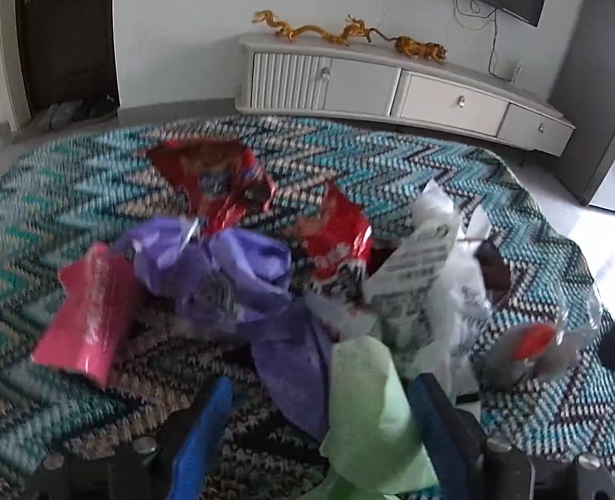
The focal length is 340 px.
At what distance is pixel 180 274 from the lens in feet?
0.401

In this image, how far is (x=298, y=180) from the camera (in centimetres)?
25.9

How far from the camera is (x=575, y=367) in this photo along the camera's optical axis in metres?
0.156

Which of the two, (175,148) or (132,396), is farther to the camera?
(175,148)

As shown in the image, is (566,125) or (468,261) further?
(566,125)

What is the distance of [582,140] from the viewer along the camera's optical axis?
1.399m

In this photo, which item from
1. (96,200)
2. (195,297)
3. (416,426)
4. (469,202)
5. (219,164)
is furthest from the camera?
(469,202)

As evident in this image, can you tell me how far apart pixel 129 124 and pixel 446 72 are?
1.412 meters

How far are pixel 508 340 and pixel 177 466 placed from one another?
134mm

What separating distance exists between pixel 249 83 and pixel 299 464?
1.287m

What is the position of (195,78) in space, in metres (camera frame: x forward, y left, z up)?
(1.347, 0.516, 0.801)

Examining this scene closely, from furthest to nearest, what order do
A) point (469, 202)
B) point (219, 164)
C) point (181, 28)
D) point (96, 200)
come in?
point (181, 28)
point (469, 202)
point (96, 200)
point (219, 164)

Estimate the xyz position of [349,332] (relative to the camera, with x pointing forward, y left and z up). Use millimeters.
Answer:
(133, -17, -33)

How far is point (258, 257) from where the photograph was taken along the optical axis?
0.138 metres

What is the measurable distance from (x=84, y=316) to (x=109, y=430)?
2.04 inches

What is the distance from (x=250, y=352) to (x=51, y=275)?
14.4cm

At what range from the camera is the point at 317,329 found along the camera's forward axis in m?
0.136

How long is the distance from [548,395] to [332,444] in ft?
0.461

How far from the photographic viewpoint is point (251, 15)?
117.6cm

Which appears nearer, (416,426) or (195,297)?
(416,426)

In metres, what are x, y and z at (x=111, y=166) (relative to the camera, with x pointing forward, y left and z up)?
(0.258, 0.175, 0.079)

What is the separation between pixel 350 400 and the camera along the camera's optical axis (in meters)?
0.095

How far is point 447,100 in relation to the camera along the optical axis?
1.311 meters
